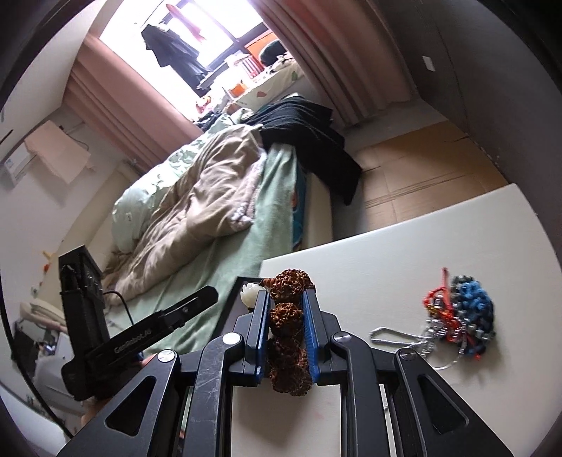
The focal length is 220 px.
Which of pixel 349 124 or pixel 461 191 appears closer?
pixel 461 191

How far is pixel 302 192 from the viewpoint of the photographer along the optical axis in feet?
2.389

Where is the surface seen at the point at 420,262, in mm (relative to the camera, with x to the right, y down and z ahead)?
(156, 24, 213)

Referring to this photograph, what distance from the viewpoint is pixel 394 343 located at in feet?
0.599

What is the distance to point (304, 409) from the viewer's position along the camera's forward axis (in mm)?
189

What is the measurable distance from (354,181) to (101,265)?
1959 mm

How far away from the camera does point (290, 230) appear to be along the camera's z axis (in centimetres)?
52.4

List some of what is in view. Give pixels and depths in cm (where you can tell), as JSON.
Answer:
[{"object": "white carved bead", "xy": [250, 294]}, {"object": "white table", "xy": [404, 253], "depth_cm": 23.3}]

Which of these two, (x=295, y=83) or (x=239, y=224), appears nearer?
(x=239, y=224)

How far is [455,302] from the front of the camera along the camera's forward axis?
149mm

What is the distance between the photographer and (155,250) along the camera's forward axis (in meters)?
0.659

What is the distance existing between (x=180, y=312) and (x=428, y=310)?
22.4 cm

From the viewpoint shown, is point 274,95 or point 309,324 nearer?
point 309,324

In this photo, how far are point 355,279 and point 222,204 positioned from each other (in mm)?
403

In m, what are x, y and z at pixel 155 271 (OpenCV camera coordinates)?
(-0.438, 0.101, 0.634)

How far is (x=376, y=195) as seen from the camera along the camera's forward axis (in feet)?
2.977

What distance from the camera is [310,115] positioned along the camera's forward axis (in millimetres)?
927

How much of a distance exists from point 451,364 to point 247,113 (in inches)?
62.39
